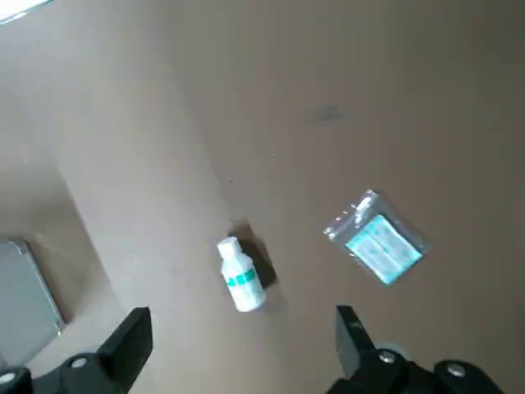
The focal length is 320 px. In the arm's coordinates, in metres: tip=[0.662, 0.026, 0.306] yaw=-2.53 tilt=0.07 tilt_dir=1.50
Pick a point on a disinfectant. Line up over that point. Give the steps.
Disinfectant: at (239, 275)
Going straight down, the gripper lands at: (267, 201)
Offset right in the image ≈ -0.036 m
Offset up in the image ≈ -0.095 m
Image right, in the arm's axes = (cos(yaw), sin(yaw)) = (cos(-2.53), sin(-2.53)) = (-0.819, -0.574)
Image up, in the arm's axes = (-sin(yaw), cos(yaw)) = (0.574, -0.819)
Move = offset right × image right + offset up × image up = -0.036 × (-0.819, -0.574) + (-0.095) × (0.574, -0.819) = (-0.025, 0.098) m
New position = tip + move = (0.662, 0.026) + (-0.025, 0.098) = (0.637, 0.124) m
Distance to move = √((-0.025)² + 0.098²) = 0.101 m
Lined up before the move (within 0.02 m)? 0.101 ≥ 0.02, so no
